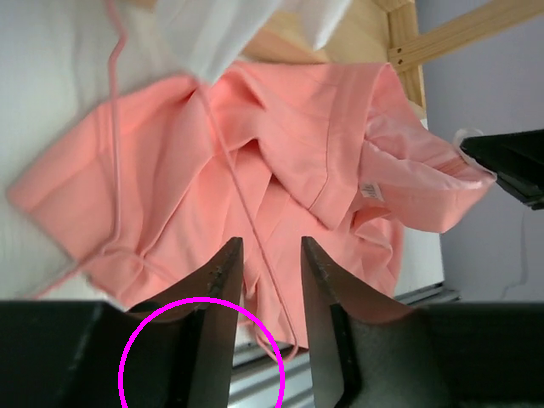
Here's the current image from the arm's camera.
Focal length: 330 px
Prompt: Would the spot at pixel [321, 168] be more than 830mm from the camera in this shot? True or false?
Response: false

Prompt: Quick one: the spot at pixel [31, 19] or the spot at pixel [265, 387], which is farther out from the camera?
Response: spot at pixel [265, 387]

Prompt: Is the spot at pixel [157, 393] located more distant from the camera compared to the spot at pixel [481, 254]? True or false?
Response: false

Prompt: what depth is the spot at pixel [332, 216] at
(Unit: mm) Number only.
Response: 367

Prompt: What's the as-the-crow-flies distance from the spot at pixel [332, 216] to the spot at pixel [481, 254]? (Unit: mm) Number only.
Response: 510

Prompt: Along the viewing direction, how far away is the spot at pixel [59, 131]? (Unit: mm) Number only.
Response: 232

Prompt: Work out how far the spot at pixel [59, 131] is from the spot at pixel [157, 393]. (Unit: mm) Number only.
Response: 233

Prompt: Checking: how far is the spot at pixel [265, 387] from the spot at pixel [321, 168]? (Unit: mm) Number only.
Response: 234

